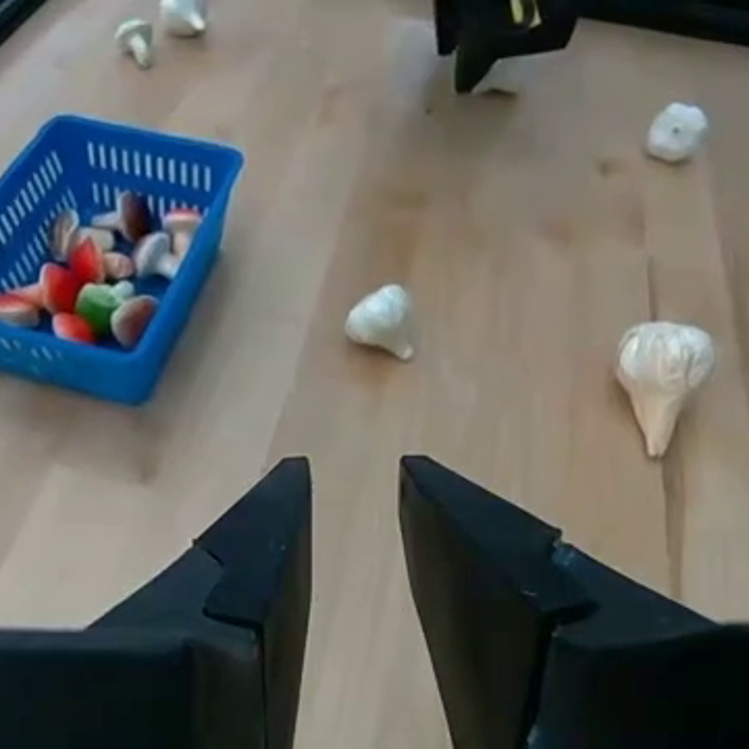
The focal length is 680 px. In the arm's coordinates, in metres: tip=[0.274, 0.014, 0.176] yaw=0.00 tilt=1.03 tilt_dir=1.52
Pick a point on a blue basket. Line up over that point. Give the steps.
Blue basket: at (80, 254)
Where the gripper would land: (281, 739)
Error right in the picture ≈ -0.111 m
Error up in the picture ≈ 0.225 m
Picture right, in the arm's axes = (cos(yaw), sin(yaw)) = (cos(0.00), sin(0.00)) = (1.000, 0.000)
Picture up, in the arm's axes = (-sin(yaw), cos(yaw)) = (0.000, 1.000)
Move = error right · picture right + error up · picture up = -0.111 · (1.000, 0.000) + 0.225 · (0.000, 1.000) = (-0.111, 0.225) m
Target = tip + move = (0.274, 0.014) + (-0.111, 0.225) = (0.163, 0.239) m
Distance to move = √((-0.111)² + 0.225²) = 0.251 m
Lined up before moving (within 0.02 m)? 0.251 ≥ 0.02, so no
